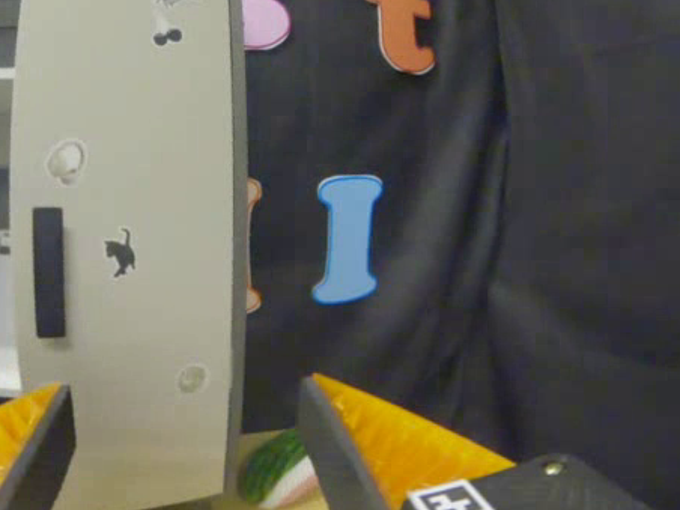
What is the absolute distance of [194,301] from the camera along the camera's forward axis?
544 millimetres

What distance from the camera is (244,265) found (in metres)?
0.576

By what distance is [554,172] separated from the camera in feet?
3.597

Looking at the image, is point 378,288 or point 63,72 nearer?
point 63,72

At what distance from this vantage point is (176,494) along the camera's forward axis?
55.9 cm

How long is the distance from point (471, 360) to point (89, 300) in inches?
41.20

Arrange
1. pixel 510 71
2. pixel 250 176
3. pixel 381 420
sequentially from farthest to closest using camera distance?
1. pixel 510 71
2. pixel 250 176
3. pixel 381 420

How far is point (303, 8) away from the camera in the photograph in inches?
36.83

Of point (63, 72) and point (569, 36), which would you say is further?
point (569, 36)

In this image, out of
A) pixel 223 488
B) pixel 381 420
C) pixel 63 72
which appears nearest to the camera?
pixel 381 420

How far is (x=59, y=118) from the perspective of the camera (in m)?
0.396

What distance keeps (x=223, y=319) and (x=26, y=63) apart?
0.394m

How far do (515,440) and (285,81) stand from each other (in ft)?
3.742

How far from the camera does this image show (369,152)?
1053 mm

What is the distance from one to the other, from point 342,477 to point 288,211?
89.8cm

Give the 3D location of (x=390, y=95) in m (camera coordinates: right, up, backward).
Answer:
(0.133, 0.402, -1.059)

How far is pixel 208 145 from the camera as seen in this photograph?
52.8 centimetres

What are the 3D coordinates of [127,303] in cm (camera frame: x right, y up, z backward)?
(-23.4, -6.7, -50.3)

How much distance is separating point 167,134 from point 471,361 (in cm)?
106.6

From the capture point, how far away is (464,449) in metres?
0.117

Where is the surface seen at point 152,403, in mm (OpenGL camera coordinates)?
(-211, -213, -533)

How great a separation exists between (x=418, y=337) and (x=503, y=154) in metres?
0.555

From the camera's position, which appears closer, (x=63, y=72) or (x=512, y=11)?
(x=63, y=72)
